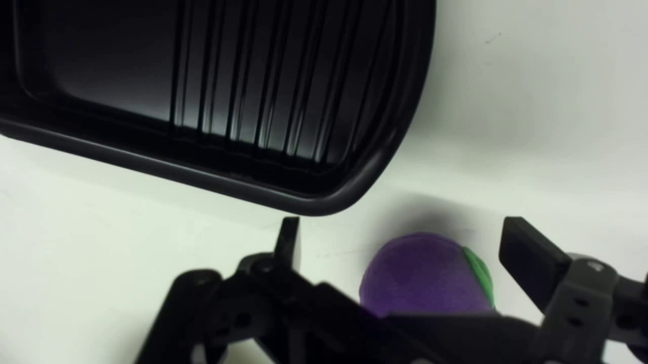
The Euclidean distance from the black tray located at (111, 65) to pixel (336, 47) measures 5 inches.
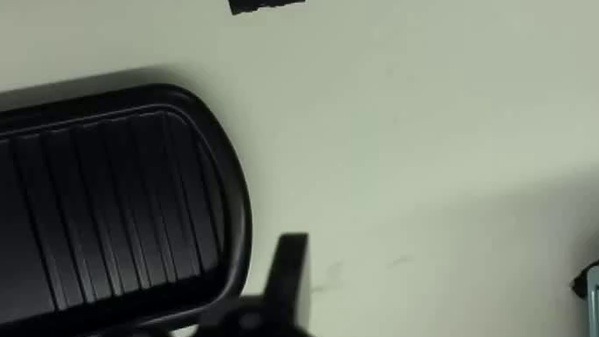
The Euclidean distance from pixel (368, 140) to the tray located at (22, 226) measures 9 inches.
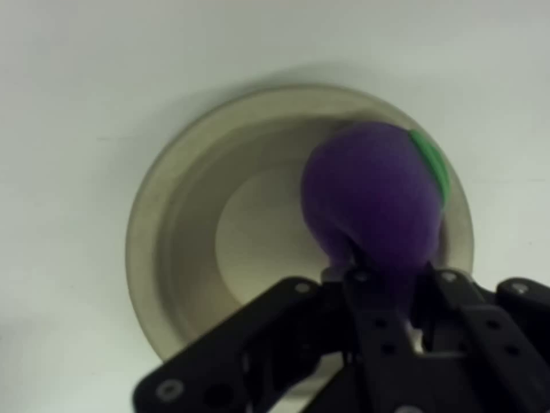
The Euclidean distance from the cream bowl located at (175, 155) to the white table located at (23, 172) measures 3 inches.
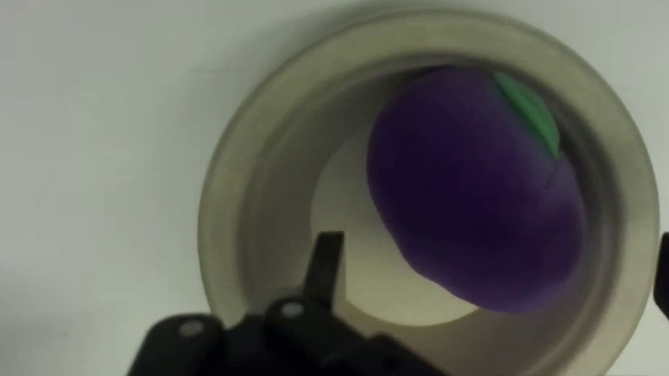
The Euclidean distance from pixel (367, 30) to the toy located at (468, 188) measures 2 inches.
